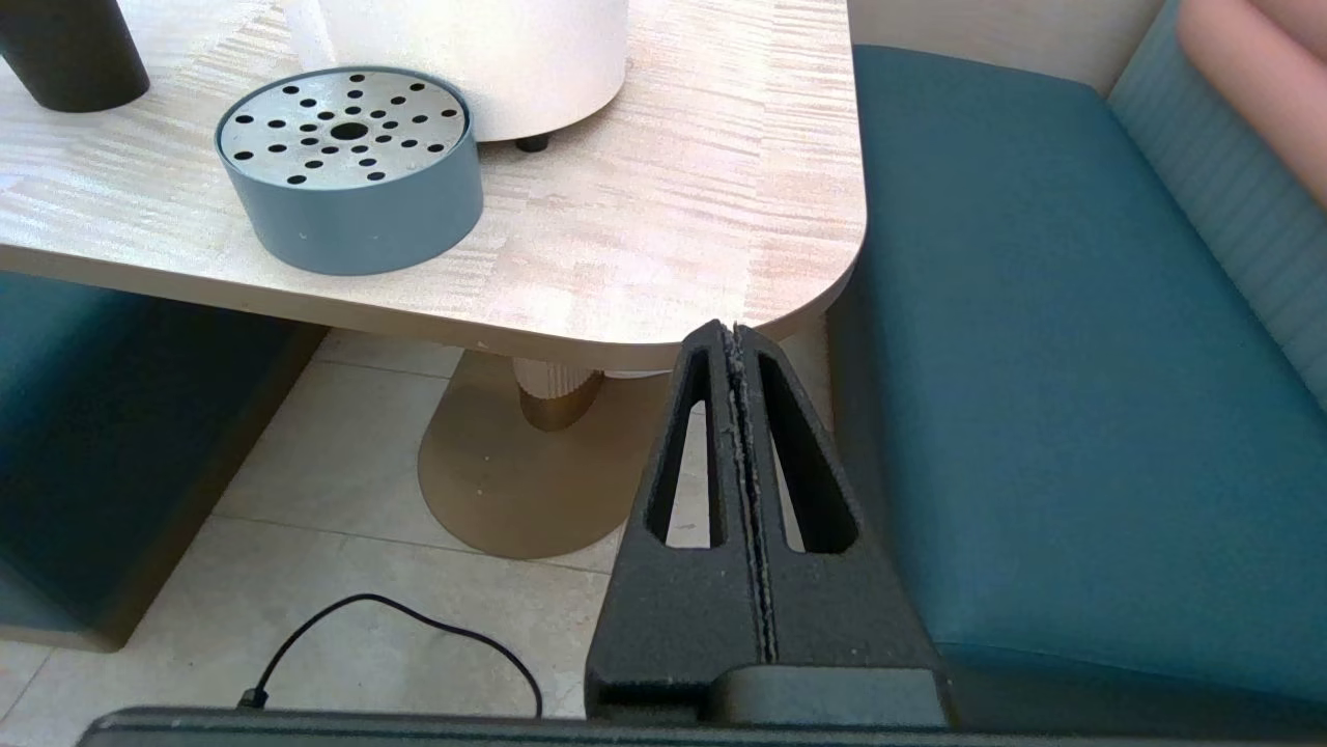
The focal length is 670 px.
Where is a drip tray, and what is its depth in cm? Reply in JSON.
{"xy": [349, 172], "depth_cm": 30.6}
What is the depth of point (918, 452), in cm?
68.2
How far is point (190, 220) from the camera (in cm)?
35.2
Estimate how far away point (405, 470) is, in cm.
110.1
